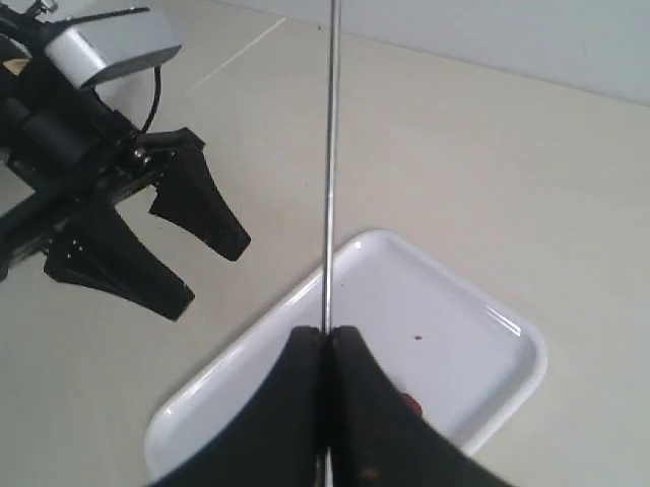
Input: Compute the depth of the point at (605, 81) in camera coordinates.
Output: 42.4 centimeters
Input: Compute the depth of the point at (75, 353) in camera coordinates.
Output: 52.7 centimeters
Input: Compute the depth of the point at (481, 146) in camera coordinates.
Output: 46.2 centimeters
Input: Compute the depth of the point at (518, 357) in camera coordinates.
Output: 32.1 centimeters
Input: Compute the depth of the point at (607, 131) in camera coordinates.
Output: 41.2 centimeters
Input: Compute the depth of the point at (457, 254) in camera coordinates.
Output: 39.5 centimeters
